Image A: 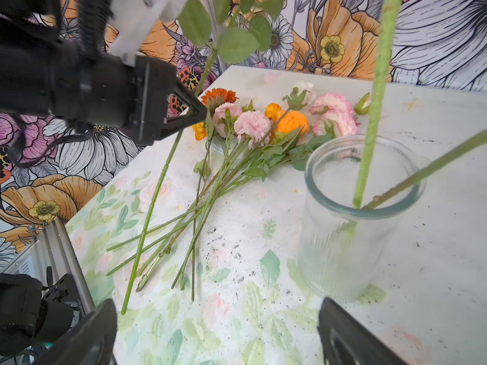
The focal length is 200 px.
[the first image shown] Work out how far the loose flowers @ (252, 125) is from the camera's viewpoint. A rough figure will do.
41 cm.
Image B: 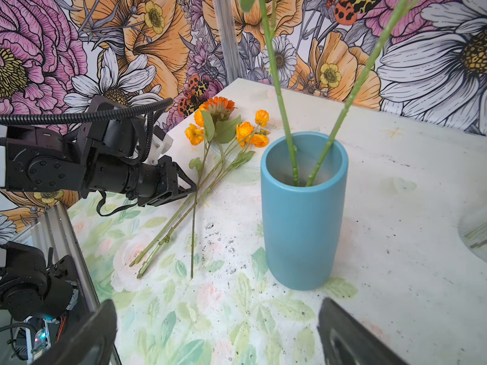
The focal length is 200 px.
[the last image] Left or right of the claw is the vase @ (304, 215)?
Right.
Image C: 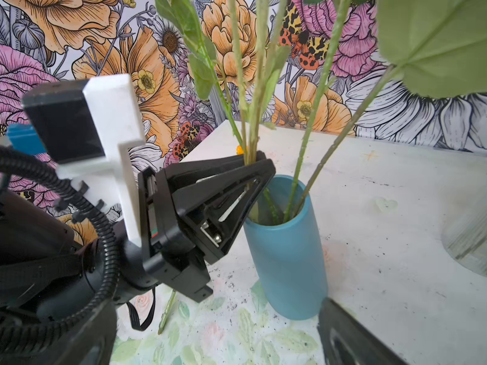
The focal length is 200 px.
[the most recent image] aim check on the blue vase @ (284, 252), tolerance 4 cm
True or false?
False.
